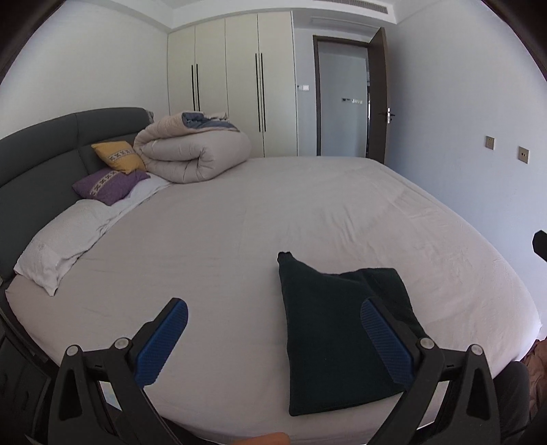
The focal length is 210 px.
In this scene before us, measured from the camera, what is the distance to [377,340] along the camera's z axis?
0.269 ft

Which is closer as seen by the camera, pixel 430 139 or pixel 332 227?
pixel 332 227

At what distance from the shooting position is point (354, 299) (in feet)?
1.02

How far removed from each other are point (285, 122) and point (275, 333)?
272.5 cm

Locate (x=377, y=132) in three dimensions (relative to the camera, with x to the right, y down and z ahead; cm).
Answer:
(120.8, -123.6, 203.3)

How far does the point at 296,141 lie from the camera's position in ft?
8.52

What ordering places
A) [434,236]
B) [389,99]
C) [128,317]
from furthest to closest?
[389,99] → [434,236] → [128,317]

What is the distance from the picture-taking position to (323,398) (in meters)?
0.18

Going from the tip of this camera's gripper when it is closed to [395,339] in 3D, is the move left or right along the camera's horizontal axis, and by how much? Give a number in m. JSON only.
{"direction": "right", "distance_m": 0.049}

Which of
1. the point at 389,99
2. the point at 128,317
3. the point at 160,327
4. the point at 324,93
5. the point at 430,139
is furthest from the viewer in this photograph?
the point at 324,93

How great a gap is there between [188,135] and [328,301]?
1142 mm

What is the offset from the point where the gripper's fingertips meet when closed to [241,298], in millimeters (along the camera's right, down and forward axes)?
(-60, 74, 231)

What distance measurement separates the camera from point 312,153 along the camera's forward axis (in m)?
2.72

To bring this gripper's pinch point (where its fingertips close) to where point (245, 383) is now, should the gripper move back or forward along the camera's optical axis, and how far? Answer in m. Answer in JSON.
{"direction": "forward", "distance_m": 0.092}

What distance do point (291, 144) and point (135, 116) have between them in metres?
1.96

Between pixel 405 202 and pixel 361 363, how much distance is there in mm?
691

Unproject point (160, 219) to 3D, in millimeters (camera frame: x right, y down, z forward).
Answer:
(-414, -65, 680)

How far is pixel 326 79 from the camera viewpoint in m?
2.75

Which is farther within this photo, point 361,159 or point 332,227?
point 361,159

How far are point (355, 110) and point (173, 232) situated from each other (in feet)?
12.24

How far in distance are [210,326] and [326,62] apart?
13.117 feet

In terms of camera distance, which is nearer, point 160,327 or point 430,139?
point 160,327

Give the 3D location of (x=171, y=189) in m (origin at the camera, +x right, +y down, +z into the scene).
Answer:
(-0.556, -0.262, 1.013)

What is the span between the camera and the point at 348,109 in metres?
3.02

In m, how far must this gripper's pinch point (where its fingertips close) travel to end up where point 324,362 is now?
0.17

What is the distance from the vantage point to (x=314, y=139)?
2621 mm

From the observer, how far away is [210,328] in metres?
0.30
